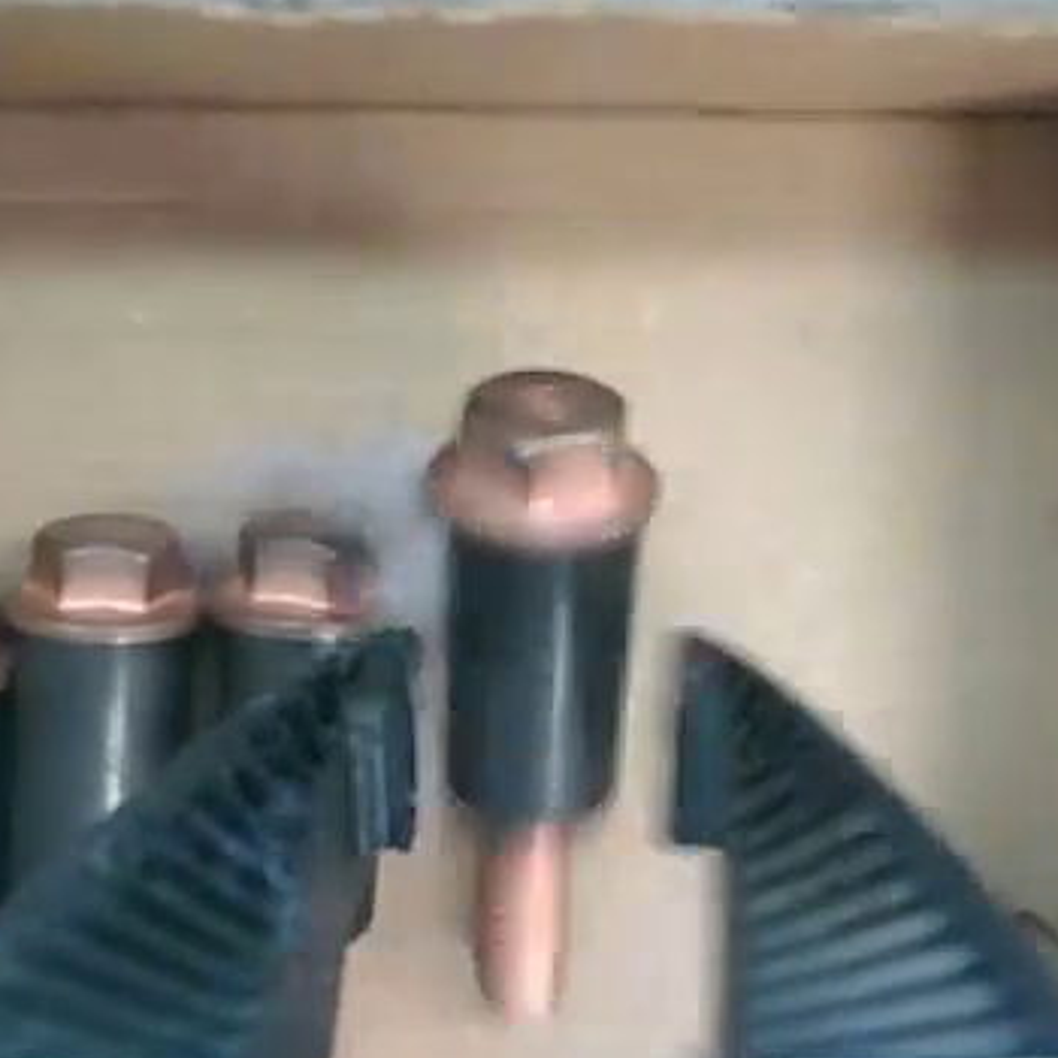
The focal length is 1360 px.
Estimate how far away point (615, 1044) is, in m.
0.164
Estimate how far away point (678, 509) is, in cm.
15.8
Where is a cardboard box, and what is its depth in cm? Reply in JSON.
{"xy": [1026, 337], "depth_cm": 15.9}
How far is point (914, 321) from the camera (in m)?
0.158
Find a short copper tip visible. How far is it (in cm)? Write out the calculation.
Position in the image: (113, 578)
Endpoints: (25, 578), (191, 578)
Apparent span = 191 - 25 = 166 px
True span ≈ 1.6 cm
Distance = focal length * true span / apparent span = 1360 * 1.6 / 166 = 13.1 cm
